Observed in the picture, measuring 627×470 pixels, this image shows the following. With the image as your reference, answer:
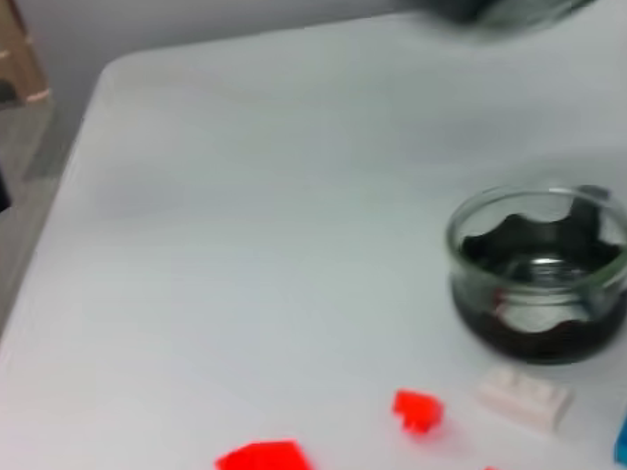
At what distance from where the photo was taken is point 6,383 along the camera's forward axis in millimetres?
386

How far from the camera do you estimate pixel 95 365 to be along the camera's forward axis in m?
0.386

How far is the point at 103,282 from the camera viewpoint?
17.10 inches

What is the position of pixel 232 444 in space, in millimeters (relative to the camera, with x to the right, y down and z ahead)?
(-32, 83, 336)

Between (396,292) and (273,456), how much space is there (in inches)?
4.39

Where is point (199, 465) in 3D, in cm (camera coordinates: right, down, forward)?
(-4.4, 8.9, 33.0)

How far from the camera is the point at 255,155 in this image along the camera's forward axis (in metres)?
0.513

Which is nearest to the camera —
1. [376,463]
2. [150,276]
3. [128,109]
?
[376,463]

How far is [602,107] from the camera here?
1.607 ft

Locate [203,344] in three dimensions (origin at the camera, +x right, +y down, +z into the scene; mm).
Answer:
(-50, 50, 385)

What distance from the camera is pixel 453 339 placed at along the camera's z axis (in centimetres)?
36.0

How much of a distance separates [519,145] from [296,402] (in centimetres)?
21.4

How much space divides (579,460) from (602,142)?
0.710ft

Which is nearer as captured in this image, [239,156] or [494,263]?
[494,263]

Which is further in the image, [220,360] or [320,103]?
[320,103]

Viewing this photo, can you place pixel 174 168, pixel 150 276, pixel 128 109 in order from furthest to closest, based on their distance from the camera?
pixel 128 109, pixel 174 168, pixel 150 276

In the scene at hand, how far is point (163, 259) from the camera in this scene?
0.443m

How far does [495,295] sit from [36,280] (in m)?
0.247

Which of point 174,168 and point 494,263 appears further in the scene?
point 174,168

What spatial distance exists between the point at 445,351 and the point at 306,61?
0.312 meters

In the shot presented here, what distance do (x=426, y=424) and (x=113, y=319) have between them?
0.557 feet

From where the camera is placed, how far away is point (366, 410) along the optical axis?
0.337 m

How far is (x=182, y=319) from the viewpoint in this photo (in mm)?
401
